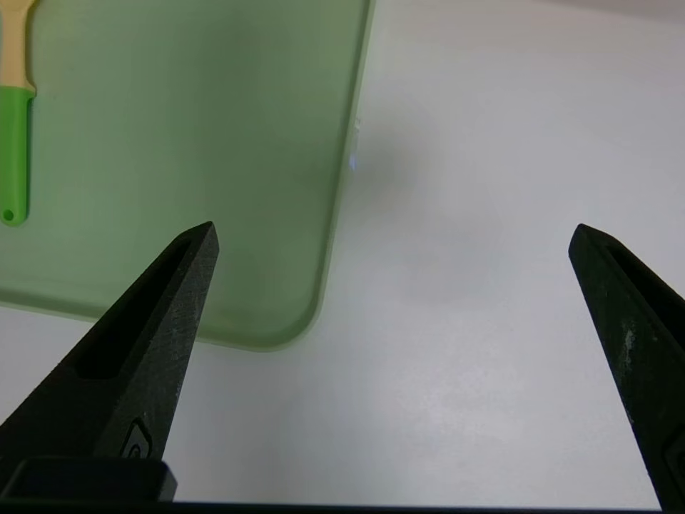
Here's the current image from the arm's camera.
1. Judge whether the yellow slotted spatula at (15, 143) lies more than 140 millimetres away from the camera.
Yep.
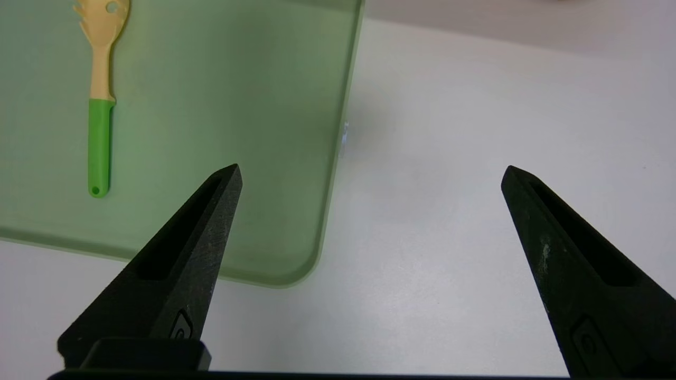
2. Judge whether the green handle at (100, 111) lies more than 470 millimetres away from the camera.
Nope.
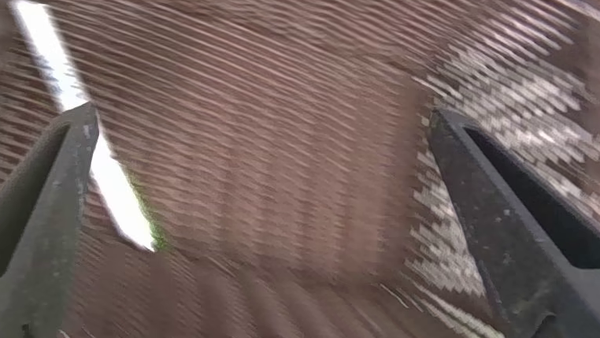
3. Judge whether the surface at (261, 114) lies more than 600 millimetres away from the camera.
Nope.
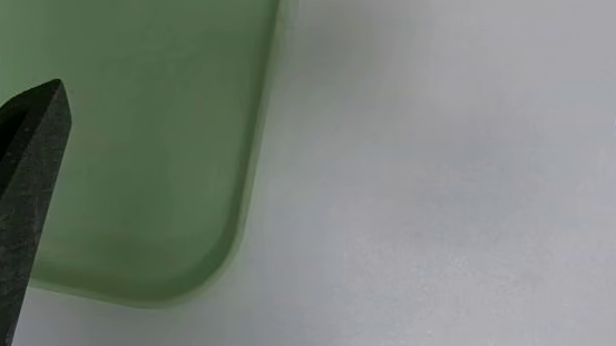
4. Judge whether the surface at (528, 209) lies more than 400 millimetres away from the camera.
Nope.
